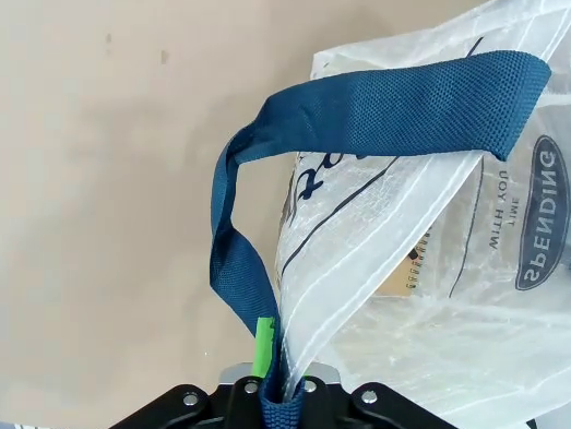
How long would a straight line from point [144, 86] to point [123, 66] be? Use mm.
29 mm
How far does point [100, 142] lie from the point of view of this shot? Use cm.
32.6 cm
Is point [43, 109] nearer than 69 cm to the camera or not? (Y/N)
Y
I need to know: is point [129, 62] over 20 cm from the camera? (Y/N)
Y
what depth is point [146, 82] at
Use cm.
33.2 cm
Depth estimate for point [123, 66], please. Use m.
0.323 m
